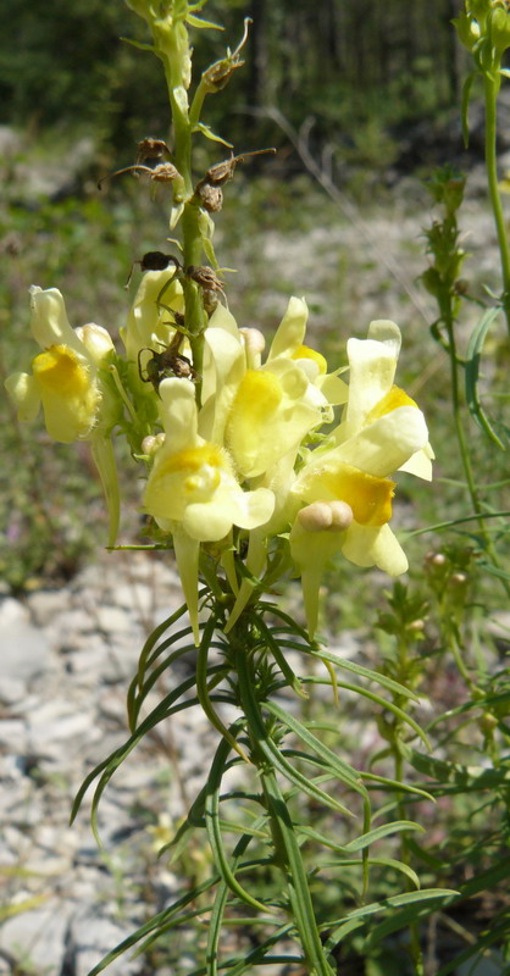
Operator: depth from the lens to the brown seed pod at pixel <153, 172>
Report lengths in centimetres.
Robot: 15.0 cm.
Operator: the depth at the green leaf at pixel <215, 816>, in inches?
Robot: 6.3 in.
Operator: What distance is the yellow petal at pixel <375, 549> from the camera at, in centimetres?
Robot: 16.0 cm.
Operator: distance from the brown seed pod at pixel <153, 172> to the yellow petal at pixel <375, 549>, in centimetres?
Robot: 5.1 cm.
